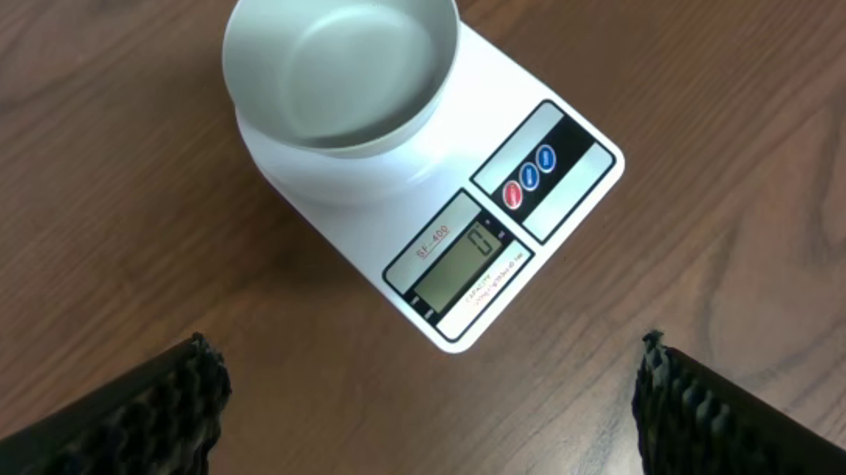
**How far left or right of the fingertips is the scale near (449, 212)?**
Right: 0.8 cm.

**Tell me the gap between the fingertips and the blue TARE button near (546, 153).**
About 21.5 cm.

**Advance the TCP 30 cm along its approach direction: would it remain short of the scale? Return a boolean.**
False

